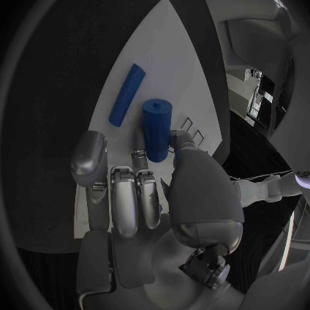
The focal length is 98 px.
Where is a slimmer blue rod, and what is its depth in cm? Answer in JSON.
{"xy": [126, 93], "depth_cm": 7.7}
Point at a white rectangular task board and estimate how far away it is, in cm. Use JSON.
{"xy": [164, 48], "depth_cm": 8.2}
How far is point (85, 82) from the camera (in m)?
0.065
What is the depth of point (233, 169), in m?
1.136
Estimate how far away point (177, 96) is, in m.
0.127
